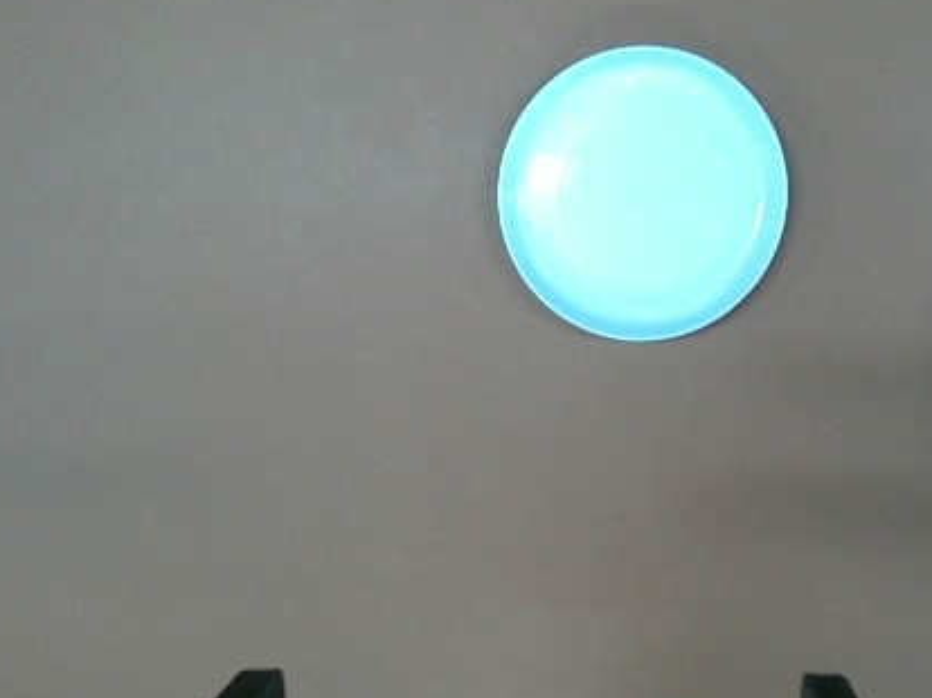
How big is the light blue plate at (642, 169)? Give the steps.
Actual size ≈ 18.5 cm
Opposite edges: (642, 48), (642, 341)
Size in the image = 341 − 48 = 293 px
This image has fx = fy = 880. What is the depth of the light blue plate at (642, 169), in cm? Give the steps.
Distance = focal length × actual size / size in the image = 880 × 18.5 / 293 = 55.6 cm
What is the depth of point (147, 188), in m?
0.598
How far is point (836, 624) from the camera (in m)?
0.617
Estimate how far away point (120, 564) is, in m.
0.647
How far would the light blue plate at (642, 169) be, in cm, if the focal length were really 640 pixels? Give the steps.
Distance = focal length × actual size / size in the image = 640 × 18.5 / 293 = 40.4 cm
